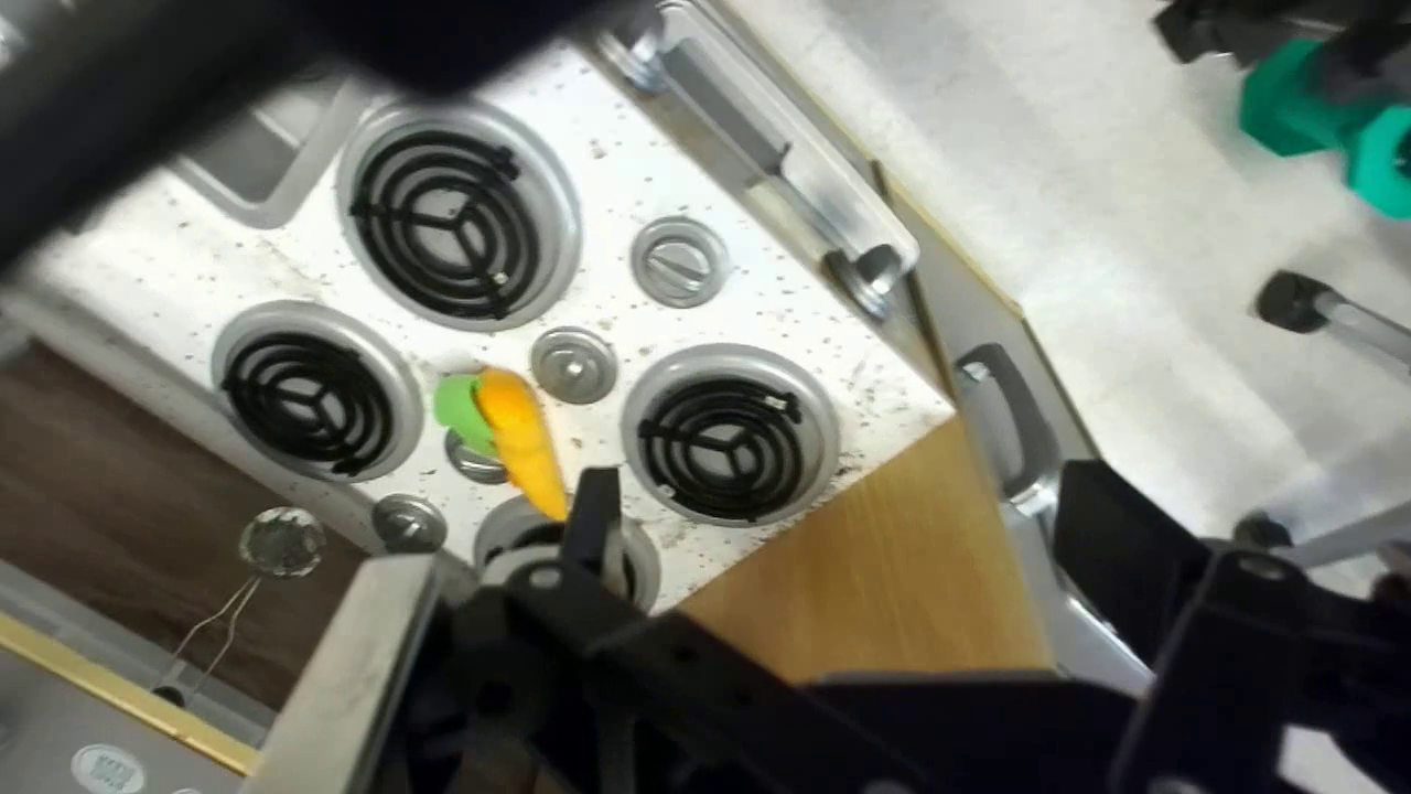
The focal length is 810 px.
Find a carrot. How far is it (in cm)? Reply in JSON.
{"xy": [520, 441], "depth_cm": 47.2}
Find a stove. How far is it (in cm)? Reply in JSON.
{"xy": [761, 298], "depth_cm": 44.8}
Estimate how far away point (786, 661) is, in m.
0.438
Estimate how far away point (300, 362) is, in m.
0.489
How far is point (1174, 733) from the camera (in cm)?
7.6
